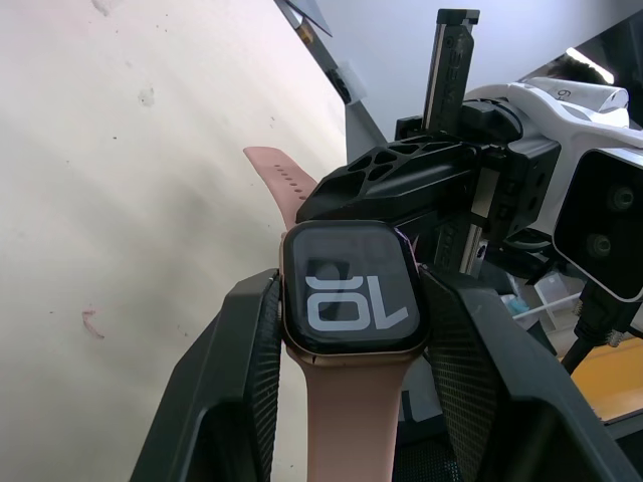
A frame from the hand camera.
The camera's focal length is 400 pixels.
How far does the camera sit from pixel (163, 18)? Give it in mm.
Approx. 244mm.
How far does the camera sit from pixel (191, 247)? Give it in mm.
Approx. 180mm.
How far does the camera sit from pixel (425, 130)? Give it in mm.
Approx. 145mm.
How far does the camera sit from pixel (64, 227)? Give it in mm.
Approx. 135mm.
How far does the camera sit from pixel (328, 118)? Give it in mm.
Approx. 478mm.
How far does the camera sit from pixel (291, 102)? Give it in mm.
Approx. 377mm.
